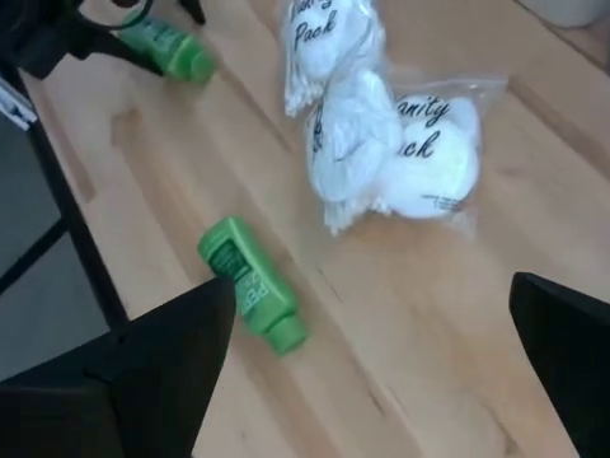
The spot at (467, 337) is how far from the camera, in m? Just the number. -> 0.234
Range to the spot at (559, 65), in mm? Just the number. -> 237
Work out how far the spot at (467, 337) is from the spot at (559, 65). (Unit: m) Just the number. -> 0.174
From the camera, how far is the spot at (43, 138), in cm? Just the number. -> 43.6
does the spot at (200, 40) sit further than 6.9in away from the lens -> yes
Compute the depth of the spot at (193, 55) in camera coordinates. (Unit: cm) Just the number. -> 34.5
